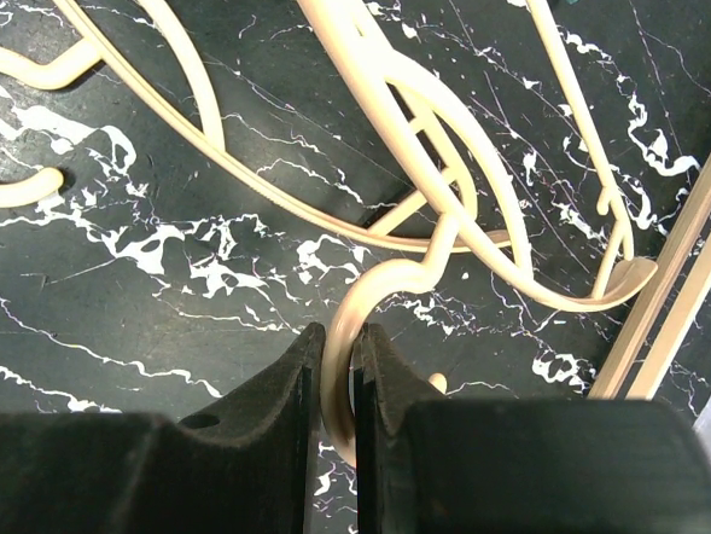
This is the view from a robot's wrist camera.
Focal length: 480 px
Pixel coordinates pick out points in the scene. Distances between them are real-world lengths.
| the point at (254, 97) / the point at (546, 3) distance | 181 mm. |
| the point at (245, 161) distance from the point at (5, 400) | 171 mm. |
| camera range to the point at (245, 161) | 249 mm. |
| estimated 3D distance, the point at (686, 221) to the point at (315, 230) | 270 mm. |
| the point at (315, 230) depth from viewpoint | 268 mm. |
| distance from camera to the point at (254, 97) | 243 mm. |
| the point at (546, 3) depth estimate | 278 mm. |
